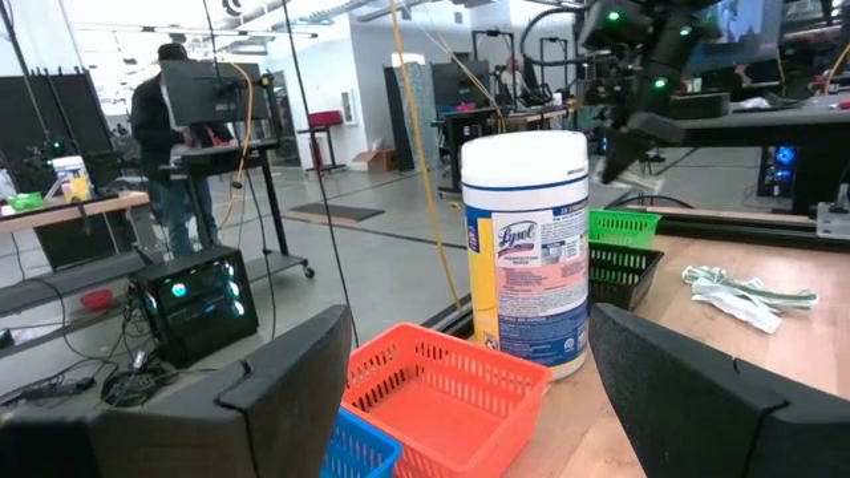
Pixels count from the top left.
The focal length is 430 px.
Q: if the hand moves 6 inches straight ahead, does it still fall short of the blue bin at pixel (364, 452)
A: no
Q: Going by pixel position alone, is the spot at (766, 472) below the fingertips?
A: Yes.
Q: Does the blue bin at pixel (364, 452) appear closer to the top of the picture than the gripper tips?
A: No.
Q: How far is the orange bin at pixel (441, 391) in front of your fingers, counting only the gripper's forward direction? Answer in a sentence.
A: The axial distance from the jaws to the orange bin at pixel (441, 391) is 8.6 inches.
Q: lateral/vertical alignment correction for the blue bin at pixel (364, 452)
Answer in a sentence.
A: To center the blue bin at pixel (364, 452) on the tool axis, the gripper moves 2.0 inches to the left and 6.3 inches down.
